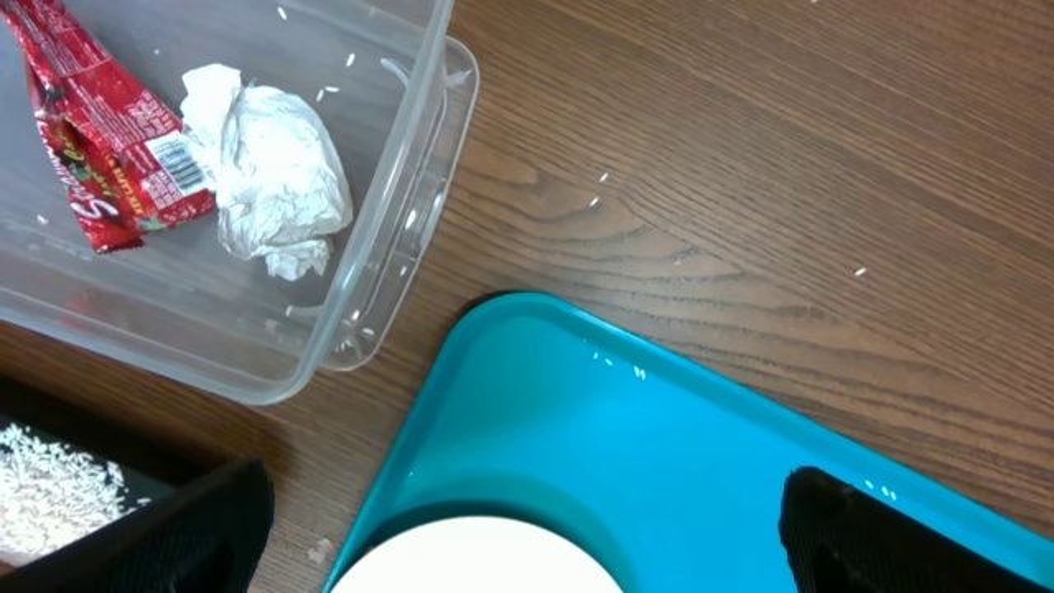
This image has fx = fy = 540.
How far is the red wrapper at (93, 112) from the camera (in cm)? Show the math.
Real size ≈ 5.1 cm
Edges: (42, 135), (146, 89)
Apparent size = √((146 − 42)² + (135 − 89)²) = 114 px
Distance = focal length × real size / apparent size = 540 × 5.1 / 114 = 24.2 cm
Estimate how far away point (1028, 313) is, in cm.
32.1
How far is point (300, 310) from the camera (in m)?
0.29
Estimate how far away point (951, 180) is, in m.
0.32
